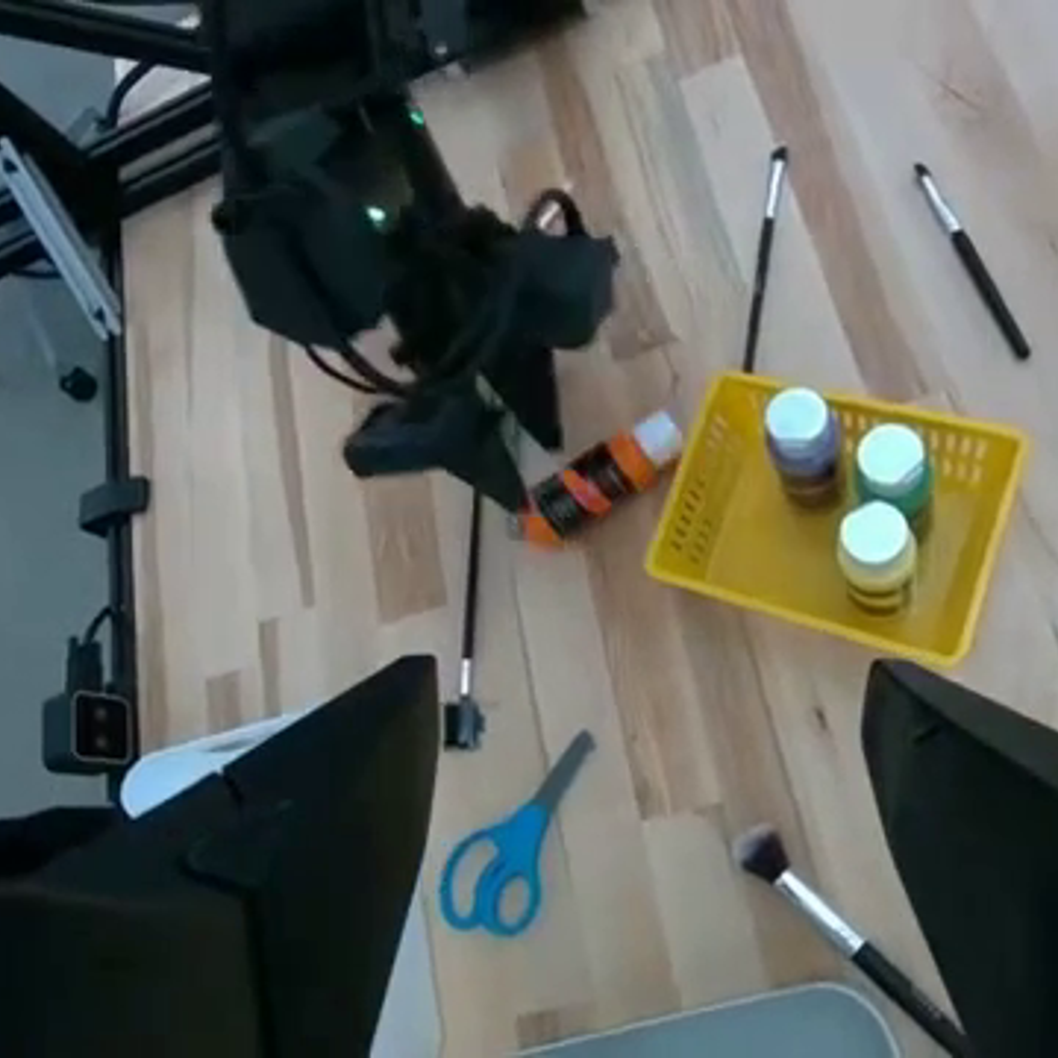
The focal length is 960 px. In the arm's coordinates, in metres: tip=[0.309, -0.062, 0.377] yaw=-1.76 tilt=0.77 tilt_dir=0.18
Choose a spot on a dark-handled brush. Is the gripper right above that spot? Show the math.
Dark-handled brush: pixel (762, 862)
Going straight down, the gripper lands at: (852, 831)
Error right in the picture ~ -0.042 m
Error up in the picture ~ -0.014 m
Picture right, in the arm's axes = (cos(yaw), sin(yaw)) = (cos(-1.76), sin(-1.76)) = (-0.188, -0.982)
Picture up, in the arm's axes = (-sin(yaw), cos(yaw)) = (0.982, -0.188)
Move = error right * picture right + error up * picture up = -0.042 * (-0.188, -0.982) + (-0.014) * (0.982, -0.188) = (-0.006, 0.044) m
New position = tip + move = (0.309, -0.062) + (-0.006, 0.044) = (0.303, -0.018) m
Distance to move = sqrt((-0.006)**2 + 0.044**2) = 0.044 m
Lined up (within 0.02 m)? 0.044 >= 0.02, so no
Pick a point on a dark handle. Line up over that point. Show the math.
Dark handle: pixel (868, 959)
Going straight down, the gripper lands at: (852, 831)
Error right in the picture ~ 0.003 m
Error up in the picture ~ -0.057 m
Picture right, in the arm's axes = (cos(yaw), sin(yaw)) = (cos(-1.76), sin(-1.76)) = (-0.188, -0.982)
Picture up, in the arm's axes = (-sin(yaw), cos(yaw)) = (0.982, -0.188)
Move = error right * picture right + error up * picture up = 0.003 * (-0.188, -0.982) + (-0.057) * (0.982, -0.188) = (-0.057, 0.008) m
New position = tip + move = (0.309, -0.062) + (-0.057, 0.008) = (0.252, -0.054) m
Distance to move = sqrt((-0.057)**2 + 0.008**2) = 0.058 m
Lined up to begin with (within 0.02 m)? 0.058 >= 0.02, so no
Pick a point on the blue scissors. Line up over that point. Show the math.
Blue scissors: pixel (515, 836)
Going straight down, the gripper lands at: (852, 831)
Error right in the picture ~ -0.172 m
Error up in the picture ~ 0.000 m
Picture right, in the arm's axes = (cos(yaw), sin(yaw)) = (cos(-1.76), sin(-1.76)) = (-0.188, -0.982)
Picture up, in the arm's axes = (-sin(yaw), cos(yaw)) = (0.982, -0.188)
Move = error right * picture right + error up * picture up = -0.172 * (-0.188, -0.982) + 0.000 * (0.982, -0.188) = (0.032, 0.169) m
New position = tip + move = (0.309, -0.062) + (0.032, 0.169) = (0.341, 0.107) m
Distance to move = sqrt(0.032**2 + 0.169**2) = 0.172 m
Lined up to begin with (within 0.02 m)? 0.172 >= 0.02, so no
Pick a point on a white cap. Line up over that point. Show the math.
White cap: pixel (894, 442)
Going straight down, the gripper lands at: (852, 831)
Error right in the picture ~ 0.038 m
Error up in the picture ~ 0.152 m
Picture right, in the arm's axes = (cos(yaw), sin(yaw)) = (cos(-1.76), sin(-1.76)) = (-0.188, -0.982)
Picture up, in the arm's axes = (-sin(yaw), cos(yaw)) = (0.982, -0.188)
Move = error right * picture right + error up * picture up = 0.038 * (-0.188, -0.982) + 0.152 * (0.982, -0.188) = (0.142, -0.066) m
New position = tip + move = (0.309, -0.062) + (0.142, -0.066) = (0.451, -0.128) m
Distance to move = sqrt(0.142**2 + (-0.066)**2) = 0.157 m
Lined up to begin with (within 0.02 m)? 0.157 >= 0.02, so no
